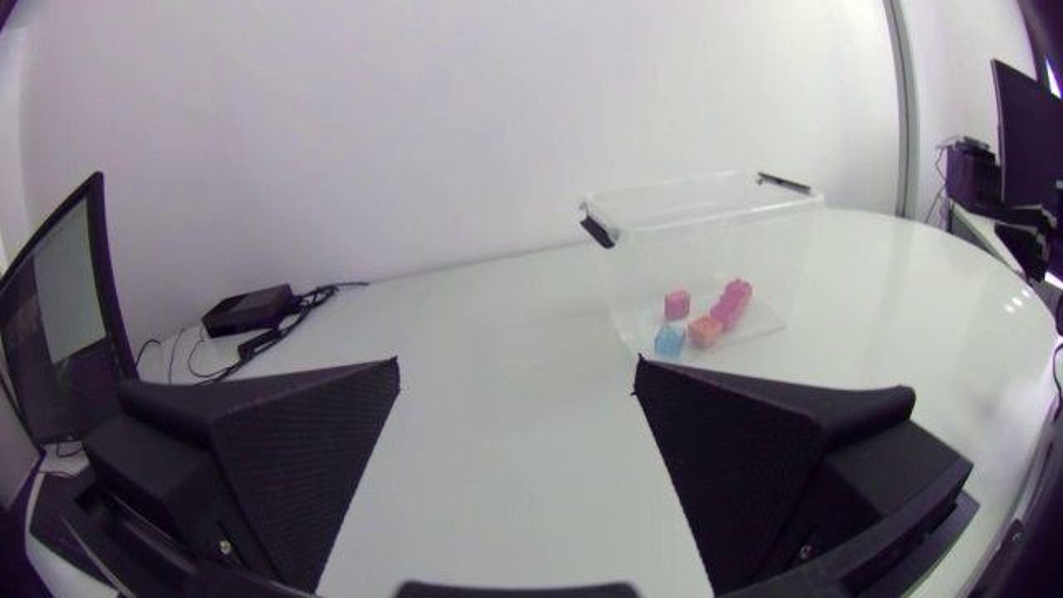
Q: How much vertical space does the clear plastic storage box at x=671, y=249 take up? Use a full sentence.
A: In this pose, the height of the clear plastic storage box at x=671, y=249 is 179 mm.
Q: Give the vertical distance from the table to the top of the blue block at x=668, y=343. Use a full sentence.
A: Measured up from the table, the highest point of the blue block at x=668, y=343 is at 43 mm.
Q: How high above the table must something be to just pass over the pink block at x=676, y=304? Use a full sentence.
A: Measured up from the table, the highest point of the pink block at x=676, y=304 is at 93 mm.
